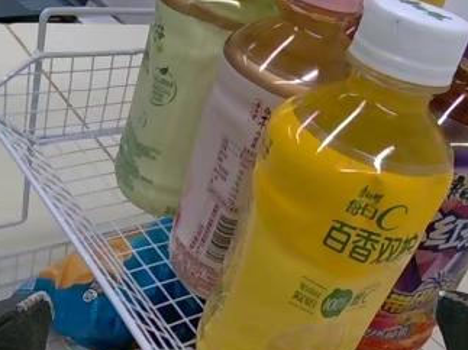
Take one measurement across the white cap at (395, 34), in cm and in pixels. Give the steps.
Real size ≈ 2.9 cm
Edges: (360, 22), (460, 58)
Size in the image = √((460 − 360)² + (58 − 22)²) = 106 px
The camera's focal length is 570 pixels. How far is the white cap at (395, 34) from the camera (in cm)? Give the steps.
Depth = focal length × real size ÷ size in the image = 570 × 2.9 ÷ 106 = 15.6 cm
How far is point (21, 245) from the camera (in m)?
0.434
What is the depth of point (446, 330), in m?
0.101
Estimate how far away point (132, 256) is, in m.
0.341
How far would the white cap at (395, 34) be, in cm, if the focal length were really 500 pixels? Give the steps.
Depth = focal length × real size ÷ size in the image = 500 × 2.9 ÷ 106 = 13.7 cm
